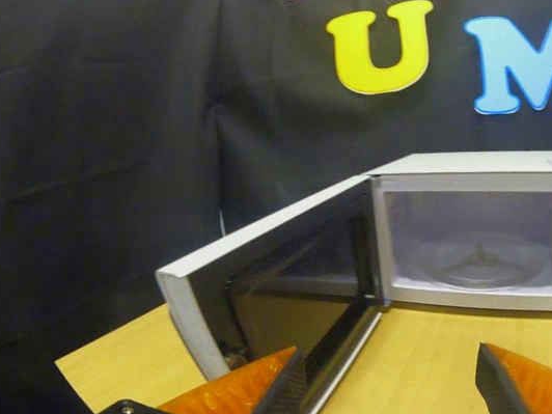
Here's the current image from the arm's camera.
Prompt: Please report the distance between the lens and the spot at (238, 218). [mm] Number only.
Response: 1220

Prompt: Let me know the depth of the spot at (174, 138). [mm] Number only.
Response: 1059

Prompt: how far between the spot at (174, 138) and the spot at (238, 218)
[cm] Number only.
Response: 39.1

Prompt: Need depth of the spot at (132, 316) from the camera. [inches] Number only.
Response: 37.8

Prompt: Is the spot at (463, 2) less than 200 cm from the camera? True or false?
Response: true

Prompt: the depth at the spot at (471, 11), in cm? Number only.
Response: 62.8

